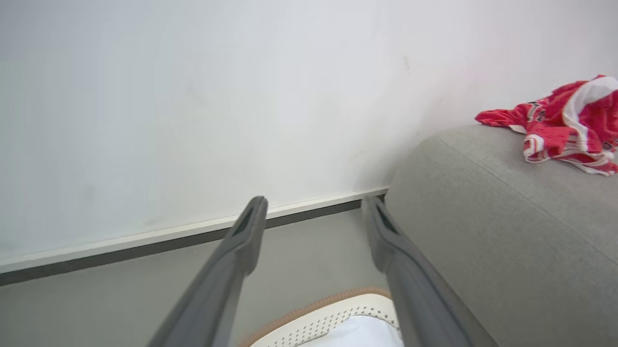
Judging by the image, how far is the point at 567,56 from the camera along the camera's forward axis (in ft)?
2.336

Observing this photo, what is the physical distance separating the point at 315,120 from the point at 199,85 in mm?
236

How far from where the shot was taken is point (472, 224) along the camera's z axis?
41.1 cm

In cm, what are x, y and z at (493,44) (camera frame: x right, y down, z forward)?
(46.8, -35.5, 57.3)

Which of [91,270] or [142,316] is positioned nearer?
[142,316]

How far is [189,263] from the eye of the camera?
0.548m

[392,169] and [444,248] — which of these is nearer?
[444,248]

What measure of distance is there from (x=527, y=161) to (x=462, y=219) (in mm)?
149

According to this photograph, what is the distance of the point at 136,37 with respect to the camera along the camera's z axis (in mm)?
315

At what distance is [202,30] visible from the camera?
34.0 cm

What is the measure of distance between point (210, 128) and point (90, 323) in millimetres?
437

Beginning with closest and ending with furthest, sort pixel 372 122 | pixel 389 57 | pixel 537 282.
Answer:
pixel 537 282
pixel 389 57
pixel 372 122

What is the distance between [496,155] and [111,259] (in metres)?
0.825

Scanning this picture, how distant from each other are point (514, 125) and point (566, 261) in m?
0.316

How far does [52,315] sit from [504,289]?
81.9 centimetres

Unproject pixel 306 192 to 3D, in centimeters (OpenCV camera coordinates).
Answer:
(-0.8, 2.4, 64.5)

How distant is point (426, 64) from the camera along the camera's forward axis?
1.755ft

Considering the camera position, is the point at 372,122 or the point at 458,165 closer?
the point at 458,165

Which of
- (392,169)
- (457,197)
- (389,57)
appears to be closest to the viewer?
(457,197)

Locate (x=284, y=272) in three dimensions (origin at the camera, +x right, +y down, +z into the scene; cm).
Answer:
(-6.0, 21.4, 56.3)

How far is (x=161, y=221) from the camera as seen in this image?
517 mm

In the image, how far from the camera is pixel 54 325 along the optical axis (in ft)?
1.328

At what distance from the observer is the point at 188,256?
0.561m
